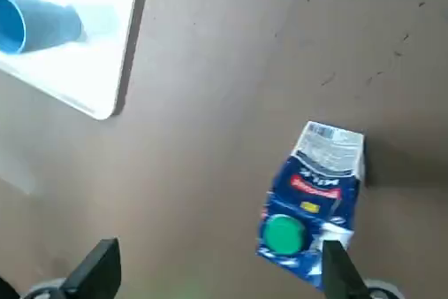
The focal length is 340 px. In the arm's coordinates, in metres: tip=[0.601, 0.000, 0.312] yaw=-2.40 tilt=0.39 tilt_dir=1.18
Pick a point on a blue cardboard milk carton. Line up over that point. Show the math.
Blue cardboard milk carton: pixel (308, 210)
Going straight down, the gripper lands at: (321, 103)
Offset right in the image ≈ 0.020 m, ignoring height (the point only appears left of the landing spot because of the viewpoint)
Offset up in the image ≈ -0.047 m
Image right, in the arm's axes = (cos(yaw), sin(yaw)) = (cos(-2.40), sin(-2.40)) = (-0.737, -0.675)
Image up, in the arm's axes = (-sin(yaw), cos(yaw)) = (0.675, -0.737)
Move = offset right × image right + offset up × image up = 0.020 × (-0.737, -0.675) + (-0.047) × (0.675, -0.737) = (-0.046, 0.021) m
Goal = tip + move = (0.601, 0.000) + (-0.046, 0.021) = (0.555, 0.021) m
Distance to move = √((-0.046)² + 0.021²) = 0.051 m
Lined up before moving (within 0.02 m)? 0.051 ≥ 0.02, so no
